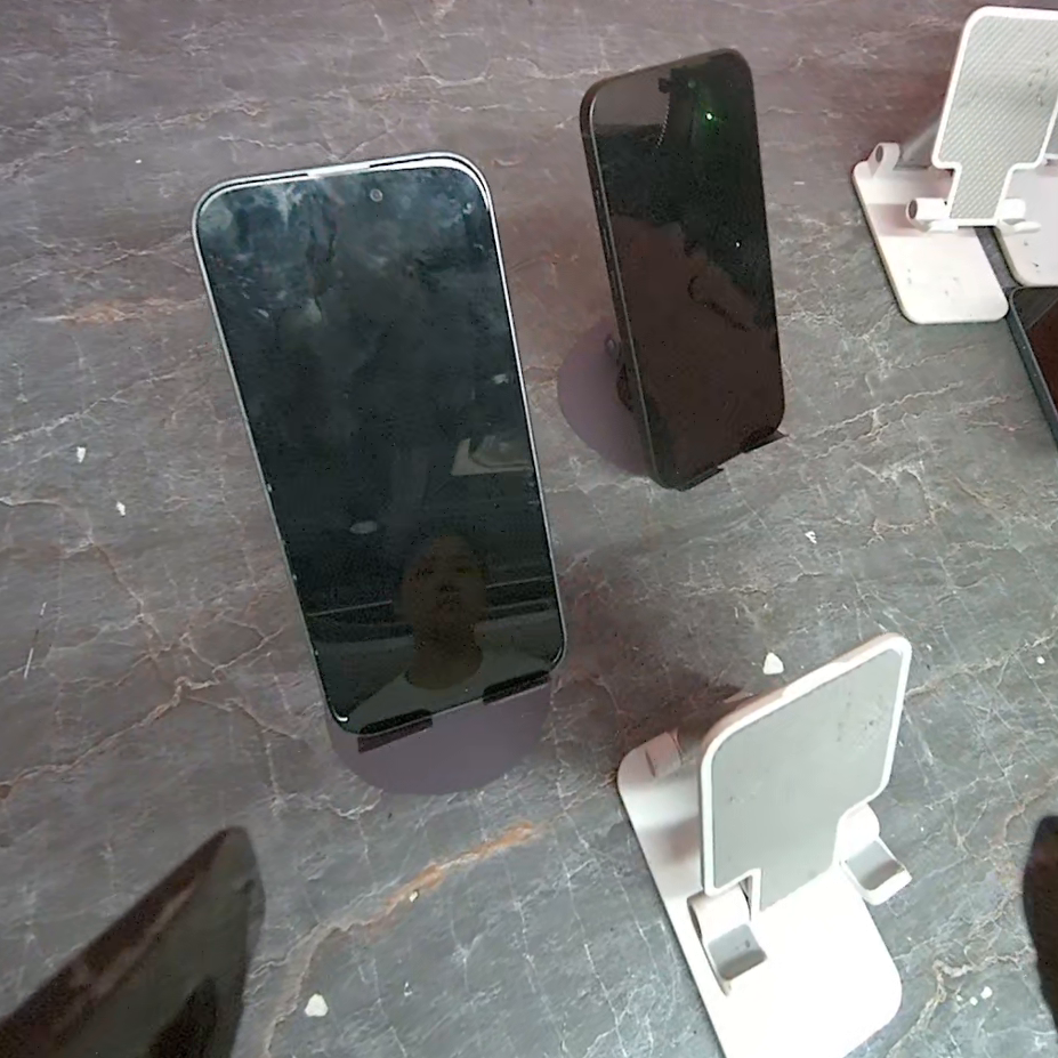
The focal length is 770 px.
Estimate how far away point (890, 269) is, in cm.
42.9
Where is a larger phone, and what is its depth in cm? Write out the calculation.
Location: (372, 435)
Opposite edges: (327, 167), (474, 703)
Size in pixels = √((474 − 327)² + (703 − 167)²) = 556 px
True size ≈ 14.5 cm
Depth = focal length × true size ÷ size in pixels = 770 × 14.5 ÷ 556 = 20.1 cm
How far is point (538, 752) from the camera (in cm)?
28.9
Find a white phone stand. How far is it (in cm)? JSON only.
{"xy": [789, 849], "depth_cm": 22.4}
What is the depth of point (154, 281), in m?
0.35
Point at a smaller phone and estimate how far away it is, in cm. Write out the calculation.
Location: (683, 269)
Opposite edges: (662, 64), (708, 478)
Size in pixels = √((708 − 662)² + (478 − 64)²) = 417 px
True size ≈ 14.9 cm
Depth = focal length × true size ÷ size in pixels = 770 × 14.9 ÷ 417 = 27.5 cm
